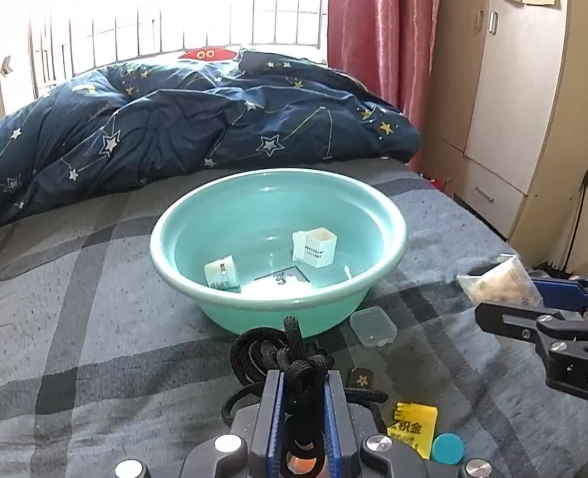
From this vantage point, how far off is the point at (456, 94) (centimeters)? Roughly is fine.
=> 115
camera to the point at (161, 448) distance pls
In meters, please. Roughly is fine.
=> 0.21
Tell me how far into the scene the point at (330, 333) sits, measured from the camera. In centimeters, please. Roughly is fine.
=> 32
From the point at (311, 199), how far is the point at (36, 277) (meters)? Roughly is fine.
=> 0.46
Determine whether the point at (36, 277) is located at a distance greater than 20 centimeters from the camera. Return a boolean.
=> true
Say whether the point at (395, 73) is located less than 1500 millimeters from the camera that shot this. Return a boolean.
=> true
